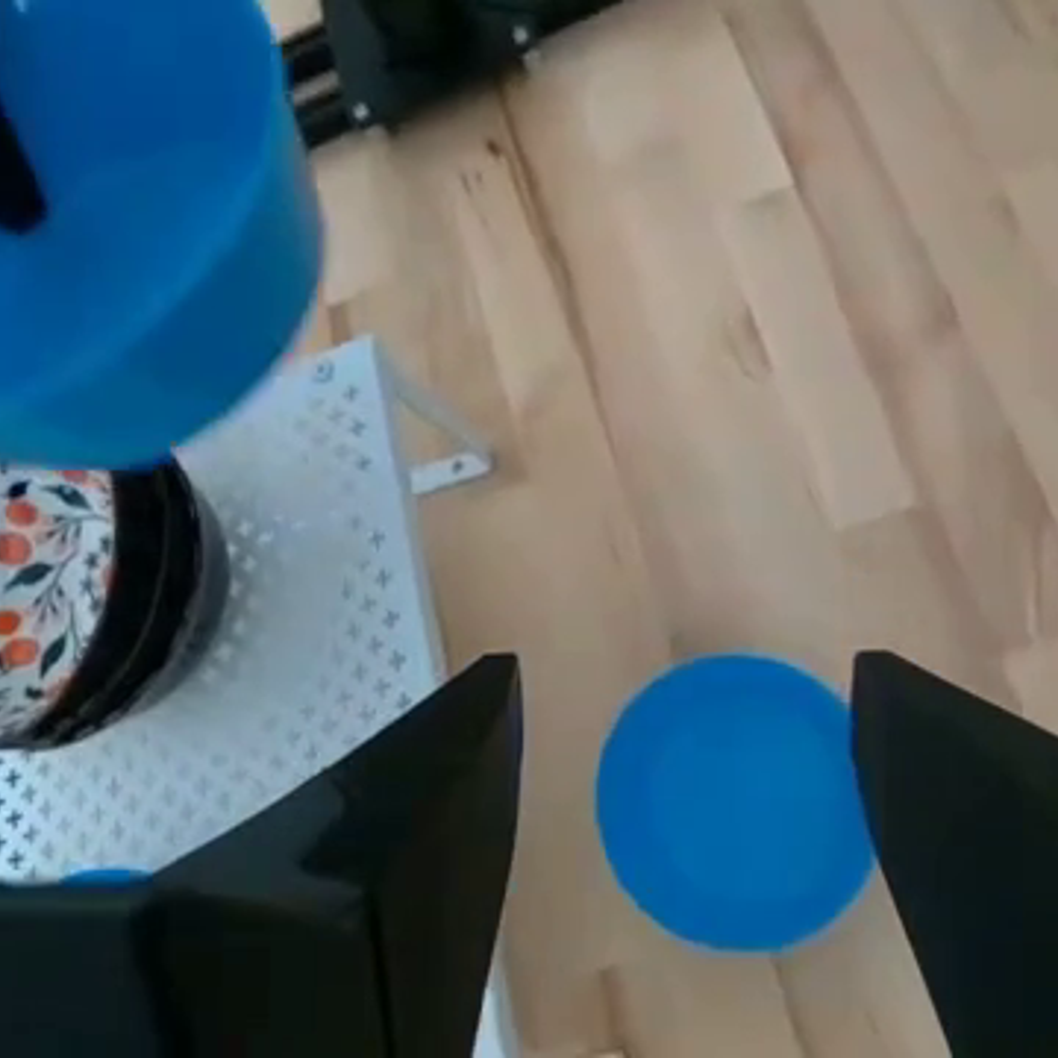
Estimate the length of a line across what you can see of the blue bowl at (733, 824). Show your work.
Actual span ≈ 12.1 cm
Opposite edges: (703, 658), (755, 950)
Span in the image = √((755 − 703)² + (950 − 658)²) = 297 px
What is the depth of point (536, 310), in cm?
53.6
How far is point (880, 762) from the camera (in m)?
0.097
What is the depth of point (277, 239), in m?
0.195
